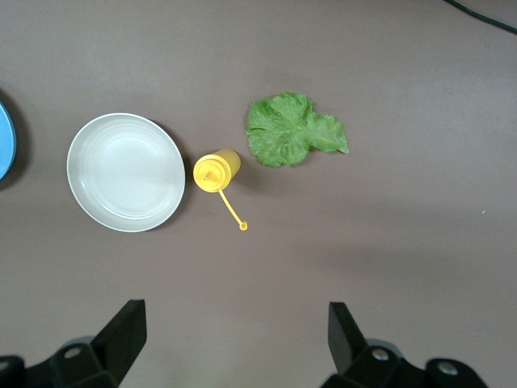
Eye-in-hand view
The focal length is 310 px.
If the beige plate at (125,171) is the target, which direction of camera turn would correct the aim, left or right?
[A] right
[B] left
B
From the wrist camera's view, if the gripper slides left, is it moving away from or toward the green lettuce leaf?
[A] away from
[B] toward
A
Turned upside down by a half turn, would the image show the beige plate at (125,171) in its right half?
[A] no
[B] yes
B
